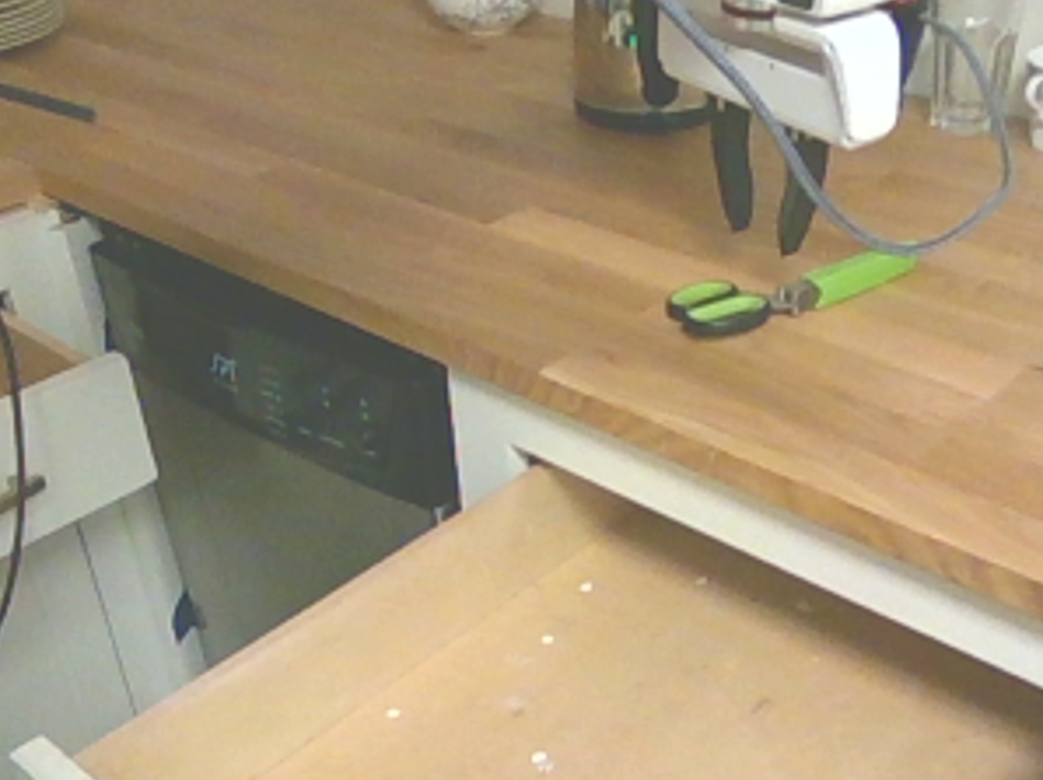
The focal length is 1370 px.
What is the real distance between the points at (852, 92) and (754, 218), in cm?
17.4
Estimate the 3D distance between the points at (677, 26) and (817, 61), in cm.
13.6
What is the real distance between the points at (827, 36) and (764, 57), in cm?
7.1
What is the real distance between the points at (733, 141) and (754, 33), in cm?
8.5
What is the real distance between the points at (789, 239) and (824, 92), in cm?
12.1
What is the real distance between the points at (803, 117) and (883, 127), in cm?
5.2
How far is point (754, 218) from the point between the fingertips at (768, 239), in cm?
2.3
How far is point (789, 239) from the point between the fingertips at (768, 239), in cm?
3.4
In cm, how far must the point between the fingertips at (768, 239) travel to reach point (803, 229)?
3.6
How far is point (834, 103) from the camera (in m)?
0.81
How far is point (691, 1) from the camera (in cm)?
89.4
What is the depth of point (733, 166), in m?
0.93
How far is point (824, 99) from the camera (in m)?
0.82
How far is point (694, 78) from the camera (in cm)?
92.0
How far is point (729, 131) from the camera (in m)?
0.92
